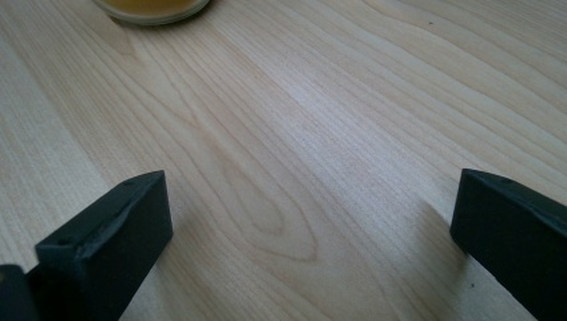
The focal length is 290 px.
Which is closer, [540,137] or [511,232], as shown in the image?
[511,232]

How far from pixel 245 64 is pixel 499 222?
9.4 centimetres

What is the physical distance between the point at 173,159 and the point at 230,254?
36 mm

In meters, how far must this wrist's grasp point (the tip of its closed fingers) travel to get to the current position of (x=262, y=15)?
0.072

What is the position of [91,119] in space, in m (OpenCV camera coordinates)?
(-0.068, -0.014, 0.102)

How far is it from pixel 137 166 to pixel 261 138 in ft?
0.135

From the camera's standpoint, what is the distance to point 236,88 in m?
0.107

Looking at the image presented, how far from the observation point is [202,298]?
0.077 meters

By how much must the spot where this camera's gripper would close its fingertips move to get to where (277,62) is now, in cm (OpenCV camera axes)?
(-1.1, -4.5, 0.0)

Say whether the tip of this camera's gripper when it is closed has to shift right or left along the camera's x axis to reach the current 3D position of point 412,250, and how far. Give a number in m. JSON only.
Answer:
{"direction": "right", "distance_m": 0.027}

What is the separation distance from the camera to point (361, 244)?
0.268 ft

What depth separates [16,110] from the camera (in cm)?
10.5

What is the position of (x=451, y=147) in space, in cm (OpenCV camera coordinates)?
(5.5, -0.4, 9.5)

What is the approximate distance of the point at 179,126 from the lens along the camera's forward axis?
0.329 ft

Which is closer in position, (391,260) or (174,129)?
(391,260)

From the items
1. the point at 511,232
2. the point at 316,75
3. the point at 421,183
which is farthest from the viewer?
the point at 316,75

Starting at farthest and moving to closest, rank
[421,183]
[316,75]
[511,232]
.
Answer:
[316,75]
[421,183]
[511,232]

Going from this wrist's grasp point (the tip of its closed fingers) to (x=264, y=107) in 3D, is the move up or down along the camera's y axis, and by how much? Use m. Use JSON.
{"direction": "up", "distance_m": 0.025}

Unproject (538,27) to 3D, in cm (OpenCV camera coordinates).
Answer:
(10.4, -5.4, 11.8)

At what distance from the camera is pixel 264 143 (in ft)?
0.317

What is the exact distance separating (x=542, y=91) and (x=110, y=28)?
0.561 ft

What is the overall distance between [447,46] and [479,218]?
0.077m

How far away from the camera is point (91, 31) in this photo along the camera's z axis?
122mm

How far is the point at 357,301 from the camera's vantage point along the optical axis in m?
0.075

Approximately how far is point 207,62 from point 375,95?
65 millimetres

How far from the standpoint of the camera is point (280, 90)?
0.106m

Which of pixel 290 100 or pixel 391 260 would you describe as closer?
pixel 391 260
